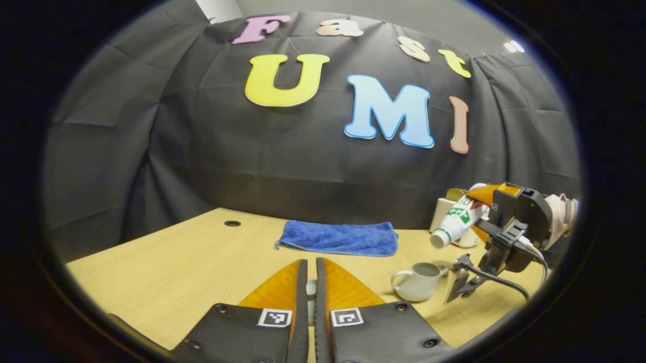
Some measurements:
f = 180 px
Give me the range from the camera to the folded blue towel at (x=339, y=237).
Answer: 0.525 meters, roughly.
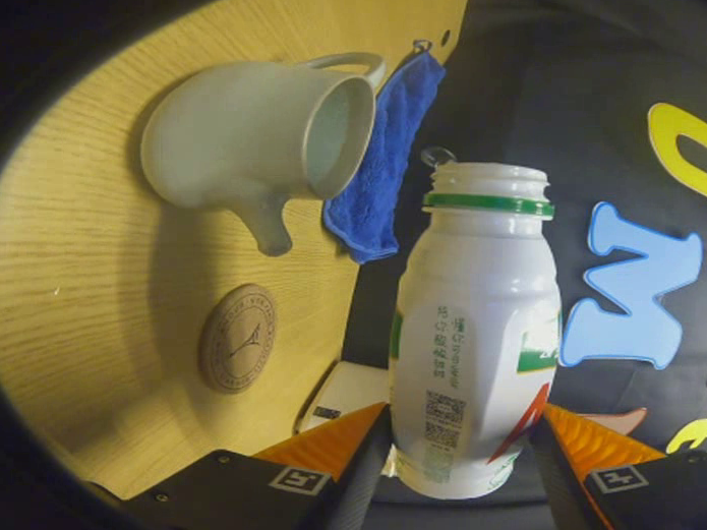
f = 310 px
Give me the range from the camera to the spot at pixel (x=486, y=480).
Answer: 0.093 meters, roughly.
